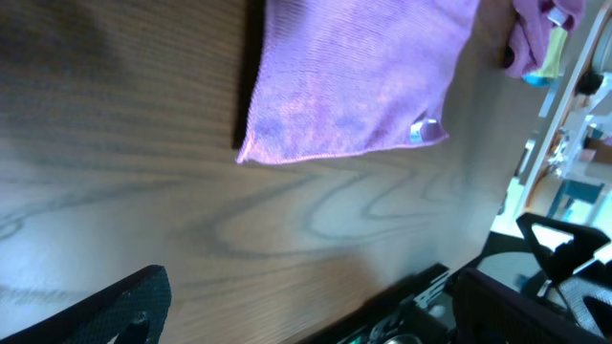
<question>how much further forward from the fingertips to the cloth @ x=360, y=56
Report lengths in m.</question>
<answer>0.197</answer>
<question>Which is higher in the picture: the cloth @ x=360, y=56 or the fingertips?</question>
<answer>the cloth @ x=360, y=56</answer>
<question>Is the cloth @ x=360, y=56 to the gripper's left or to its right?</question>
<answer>right</answer>
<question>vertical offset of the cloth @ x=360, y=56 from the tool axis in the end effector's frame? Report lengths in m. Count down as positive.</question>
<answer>-0.046</answer>
